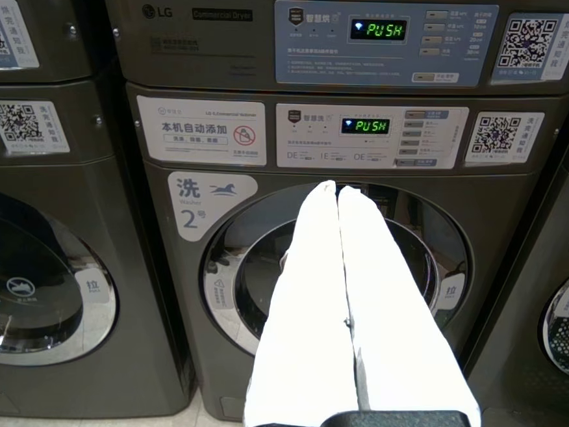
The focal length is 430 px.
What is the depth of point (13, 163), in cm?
68.3
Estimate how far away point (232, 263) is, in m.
0.82
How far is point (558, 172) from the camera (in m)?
0.72
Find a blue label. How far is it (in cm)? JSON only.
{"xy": [351, 43], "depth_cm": 55.5}
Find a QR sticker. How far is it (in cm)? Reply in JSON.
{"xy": [527, 40], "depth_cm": 56.0}
